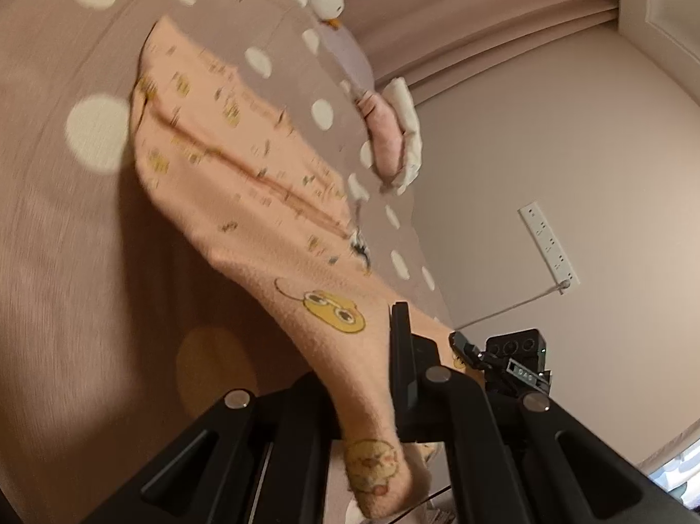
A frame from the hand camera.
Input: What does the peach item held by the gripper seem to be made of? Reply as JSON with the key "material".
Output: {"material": "soft fabric"}
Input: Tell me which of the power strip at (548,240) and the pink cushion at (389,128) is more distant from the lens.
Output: the power strip
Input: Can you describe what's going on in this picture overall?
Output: A black gripper is holding up part of a peach cloth item printed with yellow cartoon characters, over a brownish surface covered in pale polka dots. Pink and off-white cushions lie further back, near a plain wall with a white power strip and a cable. The view is tilted, and another black gripper or device can be seen on the right.
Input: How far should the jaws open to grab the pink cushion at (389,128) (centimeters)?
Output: 8.6 centimetres
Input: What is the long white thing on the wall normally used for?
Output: It is normally used to plug in several electrical devices at once.
